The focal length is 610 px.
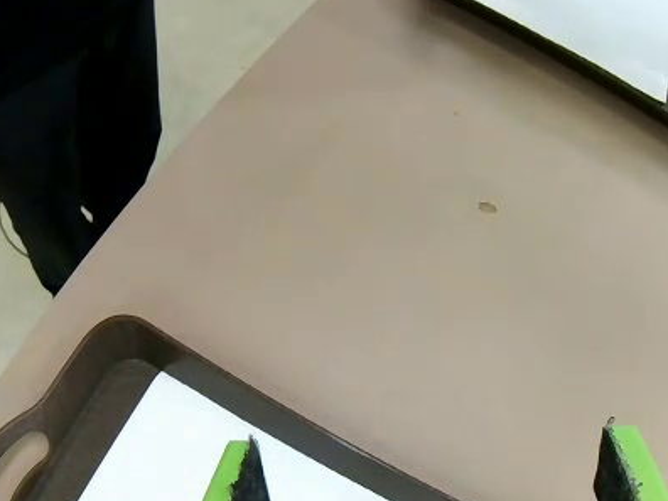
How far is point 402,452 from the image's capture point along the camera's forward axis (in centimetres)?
40.0

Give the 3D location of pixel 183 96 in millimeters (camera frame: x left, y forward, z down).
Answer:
(416, 1596, -414)

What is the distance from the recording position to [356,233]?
467mm

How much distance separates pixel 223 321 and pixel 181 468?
0.107 m

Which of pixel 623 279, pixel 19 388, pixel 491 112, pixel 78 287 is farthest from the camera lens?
pixel 491 112

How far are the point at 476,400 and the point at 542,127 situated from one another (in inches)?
10.74

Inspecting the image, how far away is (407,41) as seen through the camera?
22.33 inches

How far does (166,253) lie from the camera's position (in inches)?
17.29

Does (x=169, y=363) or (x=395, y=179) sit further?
(x=395, y=179)

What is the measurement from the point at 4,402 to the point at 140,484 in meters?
0.115

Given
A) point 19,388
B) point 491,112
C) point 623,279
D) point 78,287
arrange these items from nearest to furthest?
point 19,388
point 78,287
point 623,279
point 491,112

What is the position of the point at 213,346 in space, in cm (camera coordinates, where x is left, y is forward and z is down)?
(8.4, 41.5, 6.6)

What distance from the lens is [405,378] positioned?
0.422m

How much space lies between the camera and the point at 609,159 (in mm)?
540

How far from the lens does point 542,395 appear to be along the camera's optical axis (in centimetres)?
42.9

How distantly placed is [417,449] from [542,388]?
109mm

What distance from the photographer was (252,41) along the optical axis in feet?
5.628

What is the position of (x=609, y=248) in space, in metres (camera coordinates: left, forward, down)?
(-0.240, 0.496, -0.002)

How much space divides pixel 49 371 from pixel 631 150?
55.1 centimetres

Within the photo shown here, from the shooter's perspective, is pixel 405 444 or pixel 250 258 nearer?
pixel 405 444

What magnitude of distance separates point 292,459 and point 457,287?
0.181m

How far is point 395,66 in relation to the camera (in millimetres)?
549
